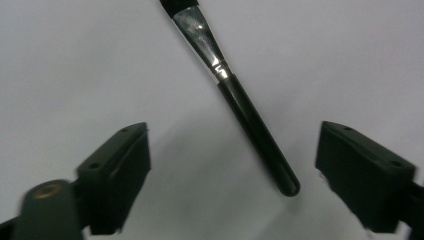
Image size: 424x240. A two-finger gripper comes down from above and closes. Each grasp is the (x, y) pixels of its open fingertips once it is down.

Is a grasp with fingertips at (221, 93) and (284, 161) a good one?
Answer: No

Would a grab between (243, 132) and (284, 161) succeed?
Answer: No

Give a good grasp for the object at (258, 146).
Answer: [[227, 144], [278, 113]]

